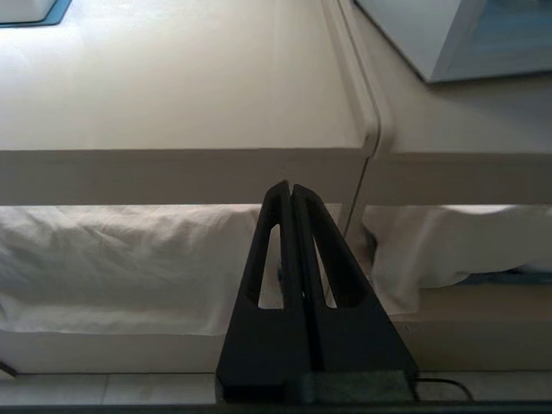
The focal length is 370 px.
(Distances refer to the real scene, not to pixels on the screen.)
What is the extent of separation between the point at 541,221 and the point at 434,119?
43.0 centimetres

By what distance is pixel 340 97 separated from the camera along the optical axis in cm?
46.6

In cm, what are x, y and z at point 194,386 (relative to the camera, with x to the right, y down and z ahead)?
(-22.8, 50.1, 103.0)

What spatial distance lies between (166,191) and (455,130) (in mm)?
345

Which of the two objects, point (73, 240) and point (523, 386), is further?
point (523, 386)

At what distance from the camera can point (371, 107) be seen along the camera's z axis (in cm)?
41.4

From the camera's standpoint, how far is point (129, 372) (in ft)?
3.397

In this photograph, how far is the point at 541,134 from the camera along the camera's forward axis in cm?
44.2

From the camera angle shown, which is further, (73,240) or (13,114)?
(73,240)

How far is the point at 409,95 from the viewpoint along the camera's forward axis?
0.480 meters

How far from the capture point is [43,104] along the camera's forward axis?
44.3 cm

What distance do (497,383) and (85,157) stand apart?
121.2cm

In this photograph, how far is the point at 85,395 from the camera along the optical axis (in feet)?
3.300

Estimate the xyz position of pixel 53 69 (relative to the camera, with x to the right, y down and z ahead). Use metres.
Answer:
(-0.300, -0.185, 0.492)

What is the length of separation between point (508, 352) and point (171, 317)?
84.5 centimetres

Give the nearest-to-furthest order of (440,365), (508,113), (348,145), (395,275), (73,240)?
(348,145)
(508,113)
(73,240)
(395,275)
(440,365)

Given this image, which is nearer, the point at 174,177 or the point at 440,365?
the point at 174,177

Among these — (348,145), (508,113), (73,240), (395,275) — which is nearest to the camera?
(348,145)

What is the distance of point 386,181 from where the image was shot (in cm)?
45.4

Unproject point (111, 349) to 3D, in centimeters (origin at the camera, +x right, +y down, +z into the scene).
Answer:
(-39.0, 33.8, 86.4)

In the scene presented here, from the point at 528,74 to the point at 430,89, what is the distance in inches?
5.72

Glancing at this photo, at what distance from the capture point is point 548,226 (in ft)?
2.378

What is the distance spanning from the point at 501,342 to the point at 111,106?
3.240 feet
